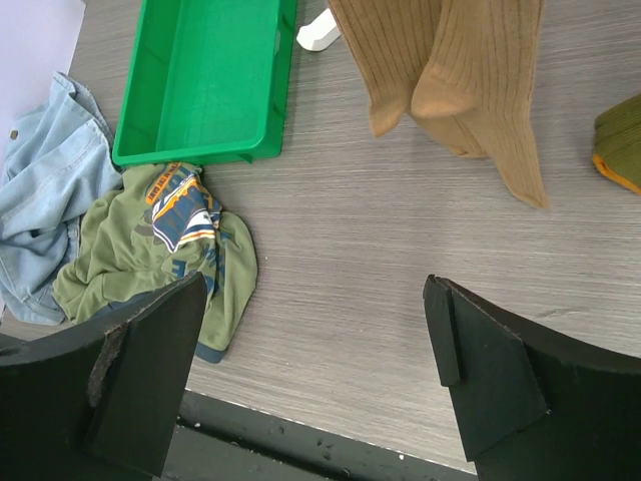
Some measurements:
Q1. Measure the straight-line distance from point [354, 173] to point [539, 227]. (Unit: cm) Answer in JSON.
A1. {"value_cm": 19.7}

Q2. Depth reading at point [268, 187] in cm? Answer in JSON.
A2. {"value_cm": 49.1}

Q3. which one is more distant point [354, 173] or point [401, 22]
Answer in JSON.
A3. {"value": "point [354, 173]"}

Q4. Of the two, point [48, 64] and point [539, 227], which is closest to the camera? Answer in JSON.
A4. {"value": "point [539, 227]"}

